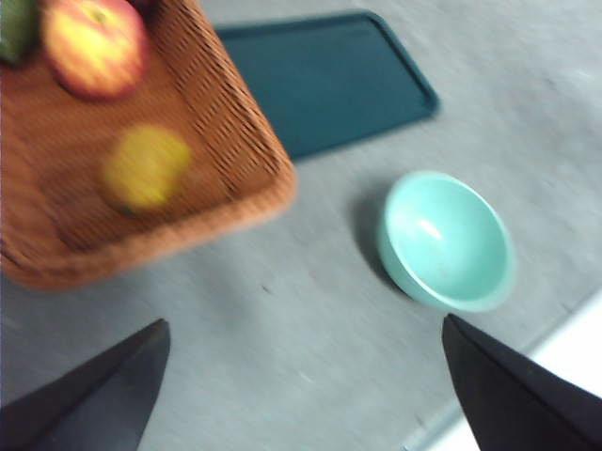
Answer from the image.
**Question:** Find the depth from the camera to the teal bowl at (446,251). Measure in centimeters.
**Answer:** 41.3cm.

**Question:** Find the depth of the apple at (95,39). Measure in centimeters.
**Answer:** 29.6cm.

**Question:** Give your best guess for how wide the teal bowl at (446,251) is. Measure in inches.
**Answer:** 4.9in.

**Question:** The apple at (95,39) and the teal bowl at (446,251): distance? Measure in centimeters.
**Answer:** 34.0cm.

